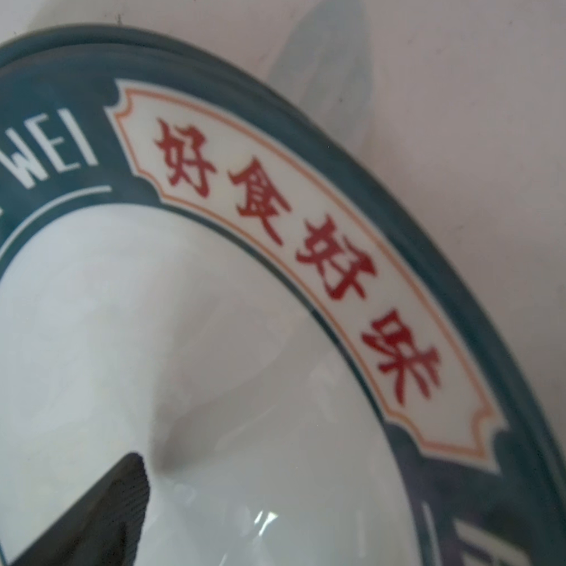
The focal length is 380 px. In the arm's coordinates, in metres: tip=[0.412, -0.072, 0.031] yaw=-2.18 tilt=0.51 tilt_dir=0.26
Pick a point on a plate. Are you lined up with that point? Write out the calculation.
Plate: at (91, 329)
Going straight down, the gripper lands at: (326, 433)
Offset right in the picture: about -0.065 m
Offset up in the picture: about 0.029 m
Picture right, in the arm's axes = (cos(yaw), sin(yaw)) = (cos(-2.18), sin(-2.18)) = (-0.572, -0.820)
Picture up, in the arm's axes = (-sin(yaw), cos(yaw)) = (0.820, -0.572)
Move = offset right * picture right + offset up * picture up = -0.065 * (-0.572, -0.820) + 0.029 * (0.820, -0.572) = (0.061, 0.037) m
Target = tip + move = (0.412, -0.072) + (0.061, 0.037) = (0.473, -0.035) m
Distance to move = sqrt(0.061^2 + 0.037^2) = 0.071 m
Lined up (within 0.02 m)? 0.071 >= 0.02, so no
